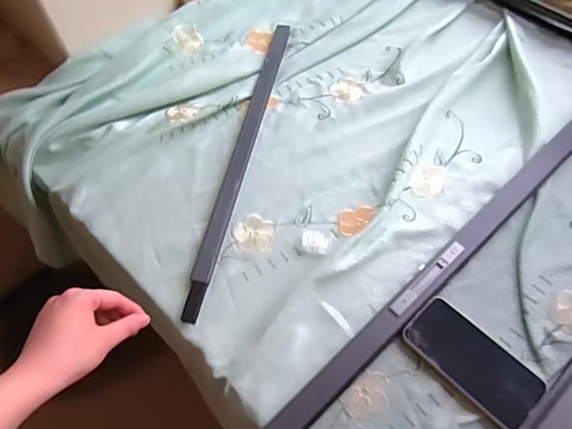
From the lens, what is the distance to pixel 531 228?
2.163 ft

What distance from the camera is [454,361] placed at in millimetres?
573

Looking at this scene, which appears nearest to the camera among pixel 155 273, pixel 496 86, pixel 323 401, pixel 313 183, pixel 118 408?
pixel 323 401

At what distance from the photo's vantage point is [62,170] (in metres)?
0.76

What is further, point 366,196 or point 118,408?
point 118,408

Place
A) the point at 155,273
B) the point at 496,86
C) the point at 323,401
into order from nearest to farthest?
the point at 323,401 → the point at 155,273 → the point at 496,86

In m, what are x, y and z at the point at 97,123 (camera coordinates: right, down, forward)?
(-0.305, -0.147, 0.762)

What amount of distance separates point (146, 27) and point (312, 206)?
1.552ft

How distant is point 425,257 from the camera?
649mm

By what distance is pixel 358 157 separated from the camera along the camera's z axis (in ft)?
2.45

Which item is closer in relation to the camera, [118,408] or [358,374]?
[358,374]

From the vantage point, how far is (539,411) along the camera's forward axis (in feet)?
1.73

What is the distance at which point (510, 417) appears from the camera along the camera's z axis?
0.53 meters

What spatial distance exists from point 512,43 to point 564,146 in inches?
9.00

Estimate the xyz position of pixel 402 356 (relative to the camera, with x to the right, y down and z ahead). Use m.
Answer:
(0.143, 0.175, 0.580)

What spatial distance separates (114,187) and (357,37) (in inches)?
20.31

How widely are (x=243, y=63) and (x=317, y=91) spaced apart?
5.96 inches

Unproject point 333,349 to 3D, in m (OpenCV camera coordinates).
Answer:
(0.059, 0.167, 0.584)

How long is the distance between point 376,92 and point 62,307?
59.3 cm

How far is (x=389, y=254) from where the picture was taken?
652mm

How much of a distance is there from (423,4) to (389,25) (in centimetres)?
9.3

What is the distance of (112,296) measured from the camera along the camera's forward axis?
50.7 centimetres

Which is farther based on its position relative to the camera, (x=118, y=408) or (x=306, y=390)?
(x=118, y=408)
